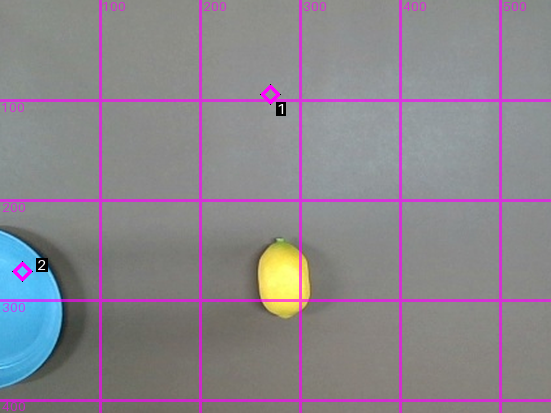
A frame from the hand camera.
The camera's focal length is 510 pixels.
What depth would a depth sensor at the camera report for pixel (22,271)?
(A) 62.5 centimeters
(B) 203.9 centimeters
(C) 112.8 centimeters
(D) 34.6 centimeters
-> A
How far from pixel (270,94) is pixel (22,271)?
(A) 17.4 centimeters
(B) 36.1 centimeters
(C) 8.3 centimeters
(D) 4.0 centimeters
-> B
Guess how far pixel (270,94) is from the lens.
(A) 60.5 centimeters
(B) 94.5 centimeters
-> A
